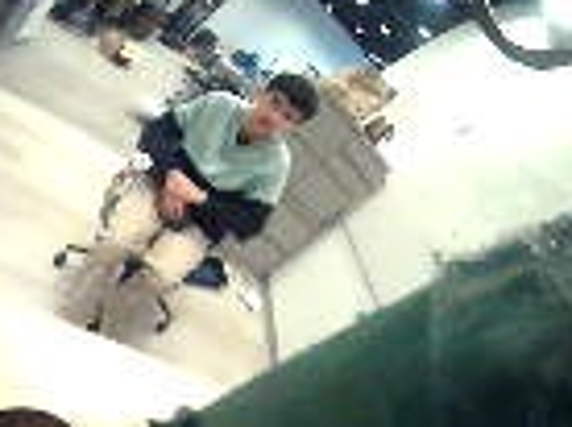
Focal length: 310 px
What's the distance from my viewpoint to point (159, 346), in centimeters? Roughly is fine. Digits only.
141
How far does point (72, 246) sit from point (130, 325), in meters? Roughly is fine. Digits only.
0.50
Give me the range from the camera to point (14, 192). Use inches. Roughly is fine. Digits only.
56
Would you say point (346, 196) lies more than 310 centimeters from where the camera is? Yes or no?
No
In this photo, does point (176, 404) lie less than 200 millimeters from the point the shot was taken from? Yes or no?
No
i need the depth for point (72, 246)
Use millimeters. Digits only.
1387
